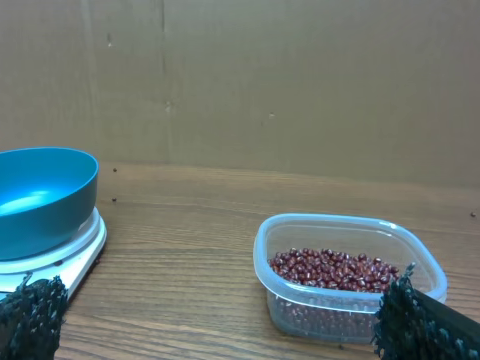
Query: I need the distance between the fingertips and the blue bowl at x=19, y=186.
Options: 0.265 metres | 0.170 metres | 0.638 metres | 0.411 metres
Result: 0.411 metres
